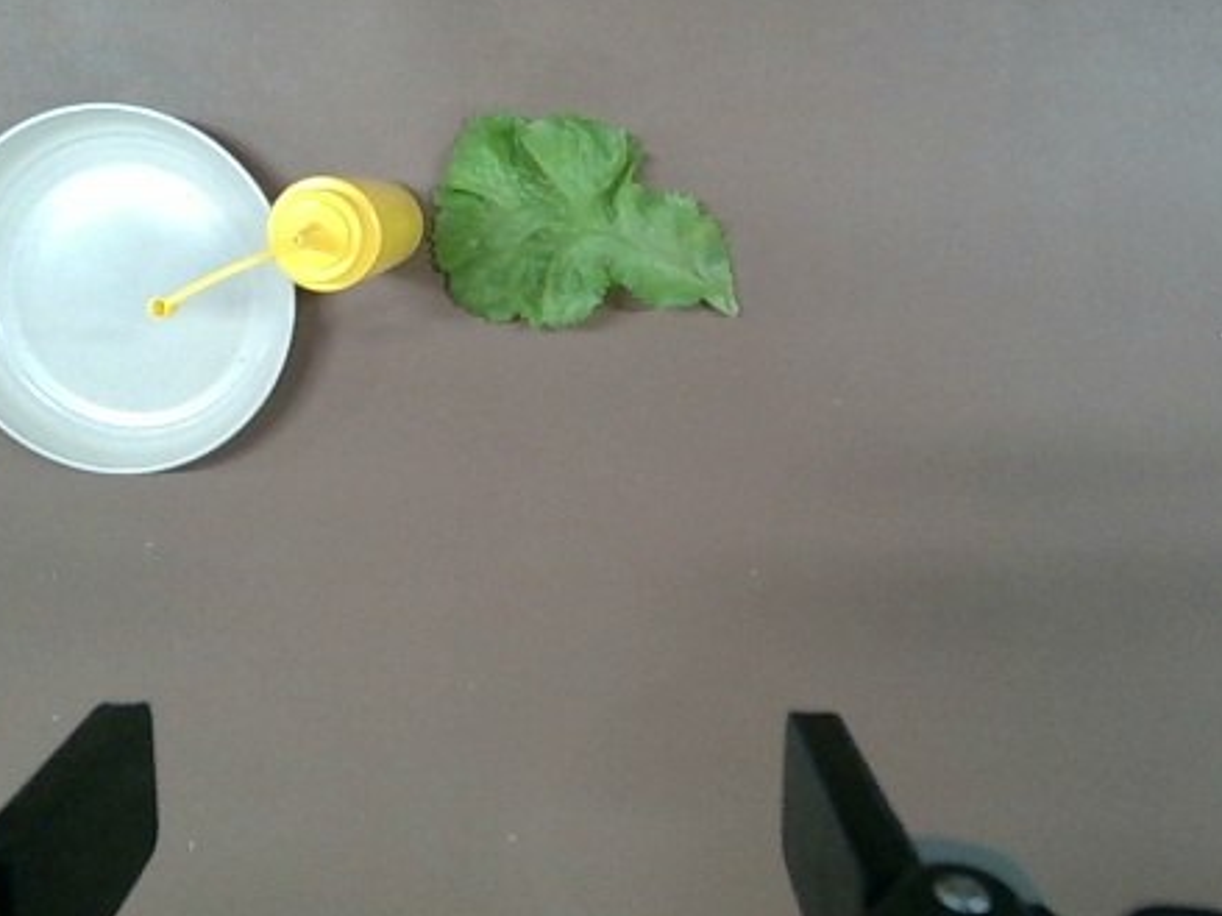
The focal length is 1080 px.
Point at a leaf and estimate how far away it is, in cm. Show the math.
Pixel: (552, 226)
Edge pixels: (438, 221), (713, 221)
Size in pixels = 713 - 438 = 275 px
True size: about 14.6 cm
Distance from the camera = focal length * true size / size in pixels = 1080 * 14.6 / 275 = 57.3 cm
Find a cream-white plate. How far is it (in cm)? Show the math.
Pixel: (93, 207)
Edge pixels: (56, 110), (164, 470)
Size in pixels = sqrt((164 - 56)^2 + (470 - 110)^2) = 376 px
True size: about 19.9 cm
Distance from the camera = focal length * true size / size in pixels = 1080 * 19.9 / 376 = 57.2 cm
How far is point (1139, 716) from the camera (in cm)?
60.3
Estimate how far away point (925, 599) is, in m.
0.600
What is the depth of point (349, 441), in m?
0.602
